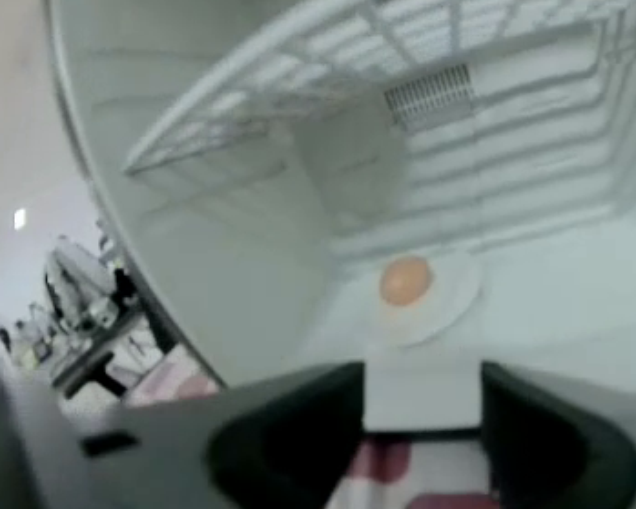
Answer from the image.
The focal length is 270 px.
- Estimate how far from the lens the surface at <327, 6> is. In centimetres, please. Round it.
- Looks like 8 centimetres.
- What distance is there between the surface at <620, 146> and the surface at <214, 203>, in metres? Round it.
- Around 0.37 metres.
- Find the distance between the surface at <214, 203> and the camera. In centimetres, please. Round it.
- About 23 centimetres from the camera.
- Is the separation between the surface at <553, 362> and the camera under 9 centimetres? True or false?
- False.
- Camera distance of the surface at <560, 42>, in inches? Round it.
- 5 inches, roughly.
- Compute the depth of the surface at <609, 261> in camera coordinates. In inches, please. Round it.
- Around 6 inches.
